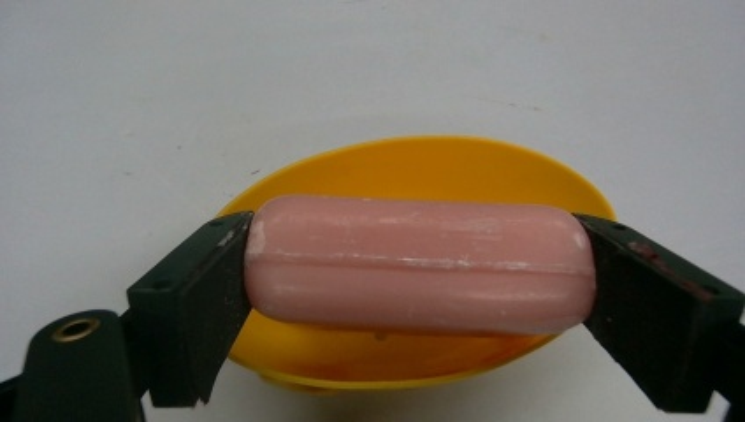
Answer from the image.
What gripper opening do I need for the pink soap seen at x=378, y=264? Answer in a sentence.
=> For the pink soap seen at x=378, y=264, the width is 3 centimeters.
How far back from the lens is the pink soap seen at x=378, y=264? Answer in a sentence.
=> In camera coordinates, the pink soap seen at x=378, y=264 has a depth of 7 centimeters.
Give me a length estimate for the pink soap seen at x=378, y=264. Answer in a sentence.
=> A ruler laid along the pink soap seen at x=378, y=264 would read about 7 centimeters.
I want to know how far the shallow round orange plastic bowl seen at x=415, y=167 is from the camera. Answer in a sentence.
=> The camera is separated from the shallow round orange plastic bowl seen at x=415, y=167 by 13 centimeters.
